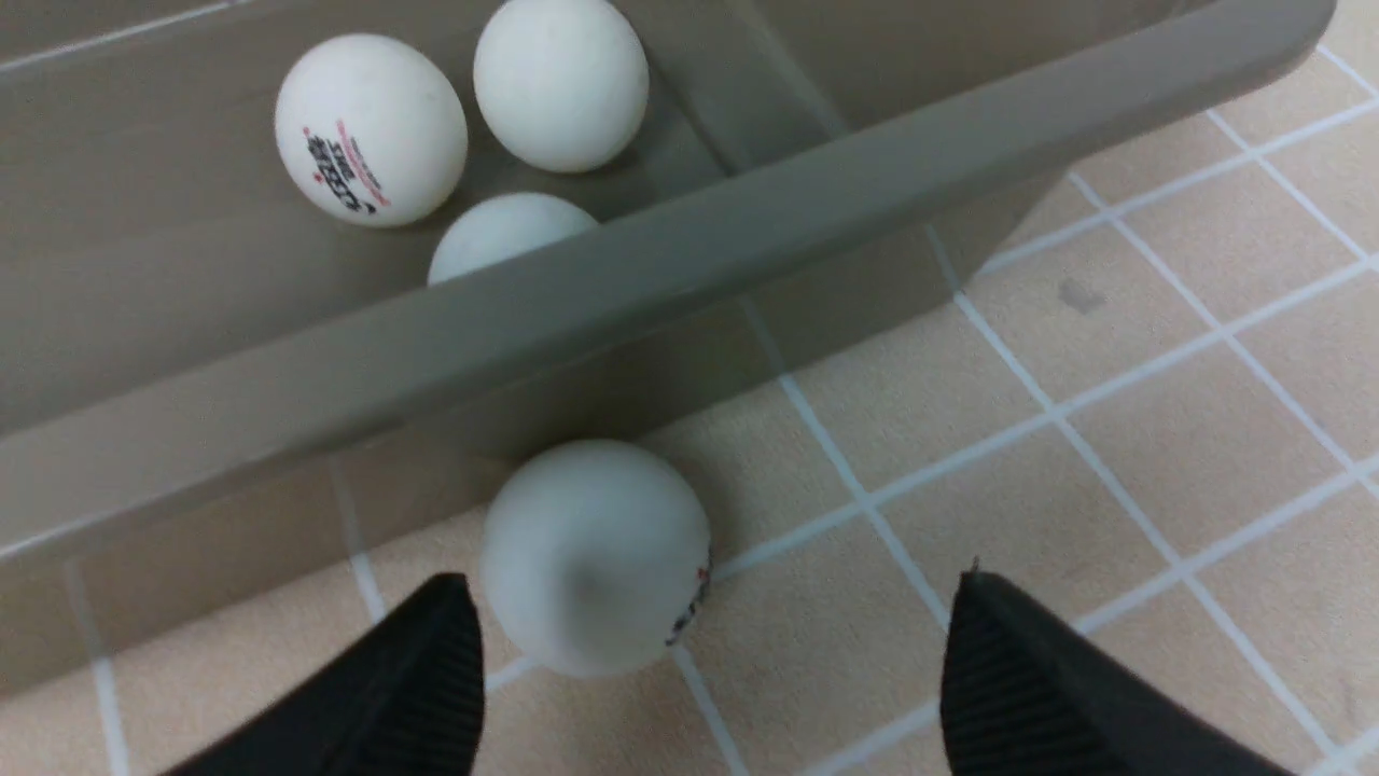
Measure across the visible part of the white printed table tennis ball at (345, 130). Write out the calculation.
Actual size ~ 3.9 cm
Endpoints: (275, 130), (467, 130)
Size in the image = 467 - 275 = 192 px
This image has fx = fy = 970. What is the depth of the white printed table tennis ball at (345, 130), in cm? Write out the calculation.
Depth = focal length * actual size / size in the image = 970 * 3.9 / 192 = 19.7 cm
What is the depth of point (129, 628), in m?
0.17
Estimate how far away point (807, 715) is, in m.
0.18
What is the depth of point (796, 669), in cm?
18.2
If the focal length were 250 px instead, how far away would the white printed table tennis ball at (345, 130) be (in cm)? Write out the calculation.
Depth = focal length * actual size / size in the image = 250 * 3.9 / 192 = 5.1 cm
